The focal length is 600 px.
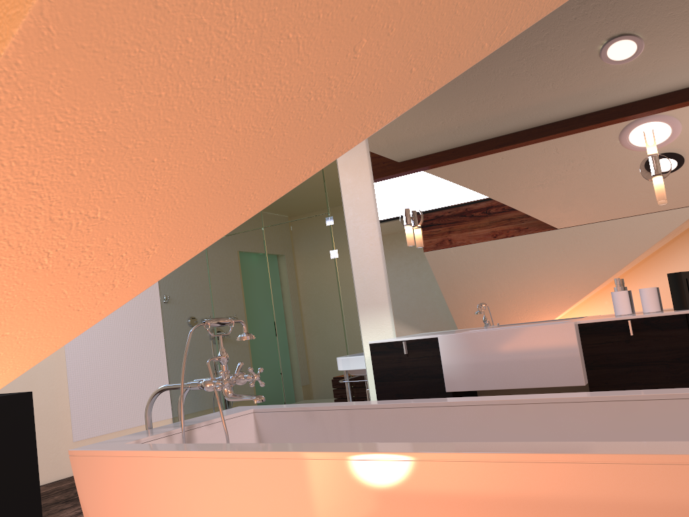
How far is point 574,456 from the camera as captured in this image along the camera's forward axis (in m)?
1.10

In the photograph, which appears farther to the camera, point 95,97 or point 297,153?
point 297,153

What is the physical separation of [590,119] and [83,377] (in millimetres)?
4299

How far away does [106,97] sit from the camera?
573 mm

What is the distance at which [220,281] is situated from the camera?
547 cm

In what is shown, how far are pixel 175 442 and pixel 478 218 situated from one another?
1.96 meters

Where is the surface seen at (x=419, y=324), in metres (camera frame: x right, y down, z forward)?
(0.42, 0.23, 3.35)

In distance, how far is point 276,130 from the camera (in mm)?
763

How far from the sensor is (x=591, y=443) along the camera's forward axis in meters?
1.17

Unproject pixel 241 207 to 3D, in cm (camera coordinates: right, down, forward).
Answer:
(-15, -11, 87)

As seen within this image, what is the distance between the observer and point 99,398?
201 inches

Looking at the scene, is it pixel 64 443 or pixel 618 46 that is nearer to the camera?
pixel 618 46

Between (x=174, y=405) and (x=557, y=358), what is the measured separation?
13.8 feet

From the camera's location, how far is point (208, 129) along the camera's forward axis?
2.27ft

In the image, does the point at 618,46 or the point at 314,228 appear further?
the point at 314,228

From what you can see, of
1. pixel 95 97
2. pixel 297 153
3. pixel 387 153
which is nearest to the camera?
pixel 95 97

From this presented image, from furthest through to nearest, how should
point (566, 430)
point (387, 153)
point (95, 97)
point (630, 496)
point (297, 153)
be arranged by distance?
point (387, 153), point (566, 430), point (630, 496), point (297, 153), point (95, 97)

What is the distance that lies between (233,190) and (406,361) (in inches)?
89.8

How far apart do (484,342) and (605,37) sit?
1.62 m

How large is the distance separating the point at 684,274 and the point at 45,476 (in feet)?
15.0

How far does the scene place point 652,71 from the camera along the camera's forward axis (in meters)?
2.81

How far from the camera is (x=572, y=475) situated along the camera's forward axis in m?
1.11

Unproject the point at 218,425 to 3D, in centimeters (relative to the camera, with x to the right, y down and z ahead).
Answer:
(-47, 53, 220)
